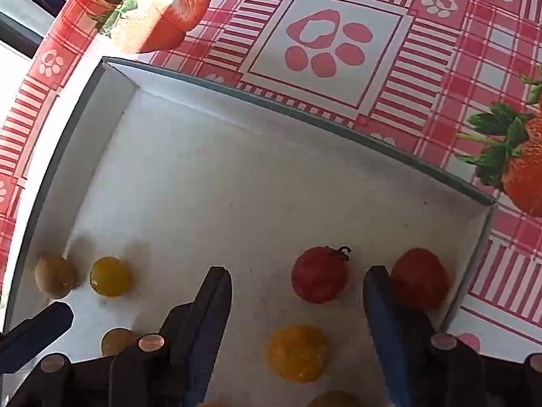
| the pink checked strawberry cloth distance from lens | 16.8cm |
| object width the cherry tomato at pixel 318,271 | 2.2cm |
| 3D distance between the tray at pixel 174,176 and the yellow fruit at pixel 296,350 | 10.8cm |
